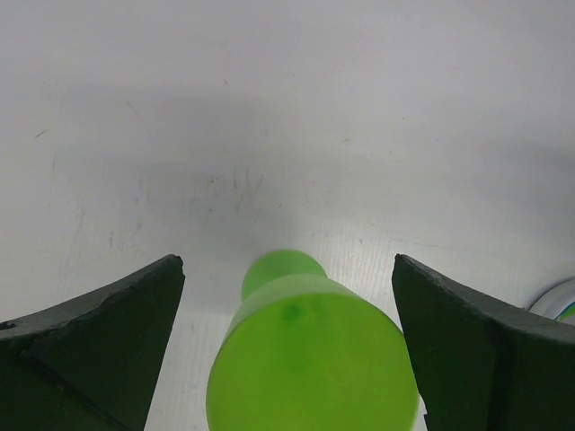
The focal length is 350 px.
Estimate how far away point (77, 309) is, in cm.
8.7
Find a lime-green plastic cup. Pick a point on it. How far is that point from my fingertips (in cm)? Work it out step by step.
Where the fingertips would meet: pixel (288, 261), depth ≈ 14.9 cm
Lime-green plastic cup: pixel (312, 359), depth ≈ 13.0 cm
Ahead = object depth − fingertip depth = 13.0 − 14.9 = -1.9 cm
Right of the fingertips ≈ 0.9 cm
Down from the fingertips ≈ 3.4 cm
Straight-line distance = √(ahead² + right² + down²) = √((-1.9)² + 0.9² + 3.4²) = 4.0 cm
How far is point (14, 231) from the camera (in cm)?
27.9
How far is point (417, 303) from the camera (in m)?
0.12
